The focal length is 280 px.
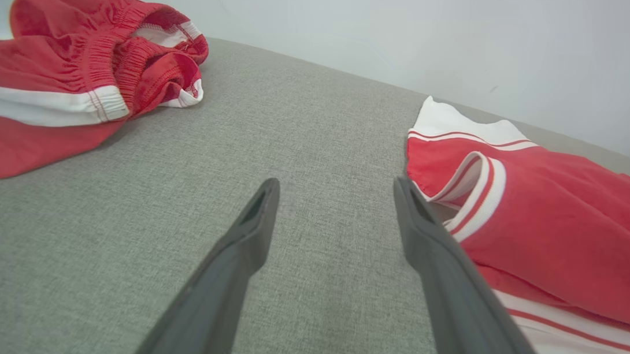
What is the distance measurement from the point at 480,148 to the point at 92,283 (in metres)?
0.301

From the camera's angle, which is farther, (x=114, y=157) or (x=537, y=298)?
(x=114, y=157)

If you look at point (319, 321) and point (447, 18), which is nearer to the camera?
point (319, 321)

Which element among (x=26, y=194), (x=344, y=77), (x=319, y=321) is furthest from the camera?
(x=344, y=77)

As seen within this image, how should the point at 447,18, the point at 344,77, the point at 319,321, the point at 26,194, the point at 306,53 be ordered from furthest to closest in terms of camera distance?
the point at 306,53 > the point at 447,18 > the point at 344,77 > the point at 26,194 > the point at 319,321

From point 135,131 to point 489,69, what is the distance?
1.977ft

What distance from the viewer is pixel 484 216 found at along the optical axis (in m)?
0.143

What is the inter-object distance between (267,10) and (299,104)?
0.374 metres

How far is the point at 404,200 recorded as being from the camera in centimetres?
9.1

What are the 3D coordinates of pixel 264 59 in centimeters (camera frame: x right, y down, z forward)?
(-7.1, -16.7, 39.5)

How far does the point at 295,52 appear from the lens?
0.591 metres

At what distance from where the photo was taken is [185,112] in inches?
10.13

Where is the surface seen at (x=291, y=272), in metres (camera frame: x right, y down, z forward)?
(-0.014, 0.057, 0.165)

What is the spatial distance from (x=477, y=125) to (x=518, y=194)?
0.689 ft

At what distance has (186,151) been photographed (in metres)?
0.221

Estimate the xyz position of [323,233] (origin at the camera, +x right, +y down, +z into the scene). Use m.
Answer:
(0.006, 0.038, 0.185)

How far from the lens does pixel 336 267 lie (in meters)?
0.170

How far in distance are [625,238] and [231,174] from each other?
26.0 centimetres

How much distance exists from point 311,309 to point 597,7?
0.678 meters

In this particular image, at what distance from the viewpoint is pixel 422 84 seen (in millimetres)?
570

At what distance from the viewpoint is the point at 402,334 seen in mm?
149

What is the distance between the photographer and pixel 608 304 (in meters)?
0.144

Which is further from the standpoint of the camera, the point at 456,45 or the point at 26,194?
the point at 456,45
